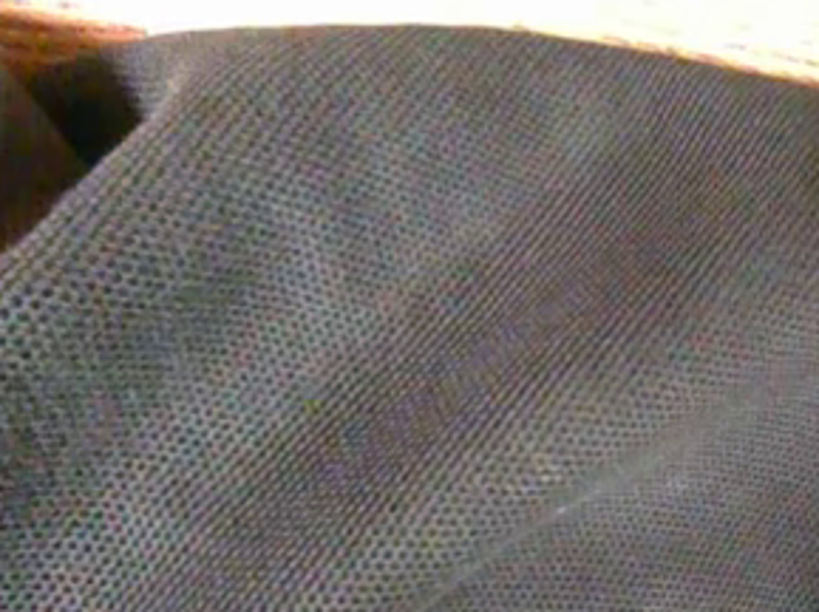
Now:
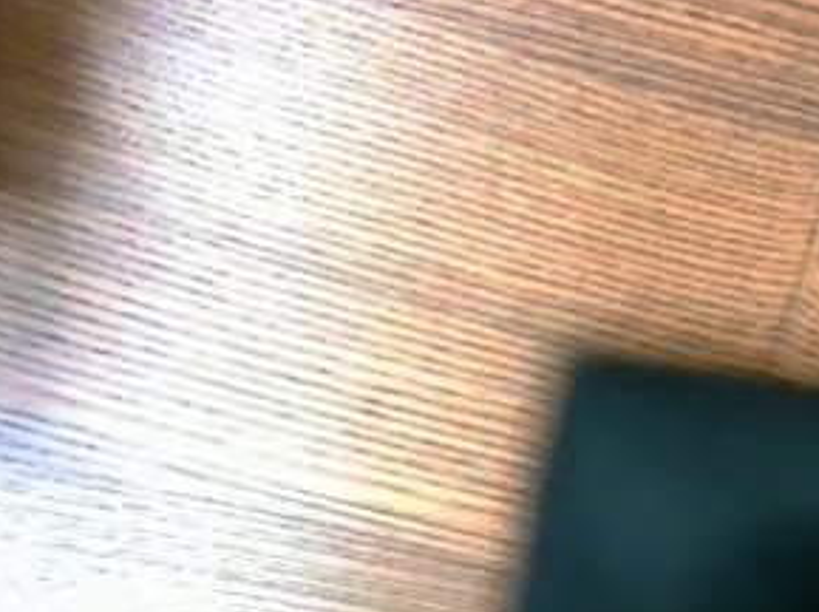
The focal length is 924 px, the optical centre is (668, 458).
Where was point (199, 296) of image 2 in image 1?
out of view
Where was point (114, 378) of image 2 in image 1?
out of view
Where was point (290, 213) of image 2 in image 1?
out of view
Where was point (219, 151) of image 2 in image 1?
out of view
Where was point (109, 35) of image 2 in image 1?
out of view
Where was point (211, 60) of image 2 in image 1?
out of view
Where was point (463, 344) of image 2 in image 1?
out of view
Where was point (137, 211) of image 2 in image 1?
out of view
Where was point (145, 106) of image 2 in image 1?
out of view
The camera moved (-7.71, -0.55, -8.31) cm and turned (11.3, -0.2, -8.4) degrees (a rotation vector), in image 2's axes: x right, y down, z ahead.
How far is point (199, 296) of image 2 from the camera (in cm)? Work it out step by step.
Same point in image 1: out of view, so can't triangulate
Estimated depth: about 18.0 cm
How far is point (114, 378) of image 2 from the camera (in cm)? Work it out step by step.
Same point in image 1: out of view, so can't triangulate
Estimated depth: about 18.4 cm
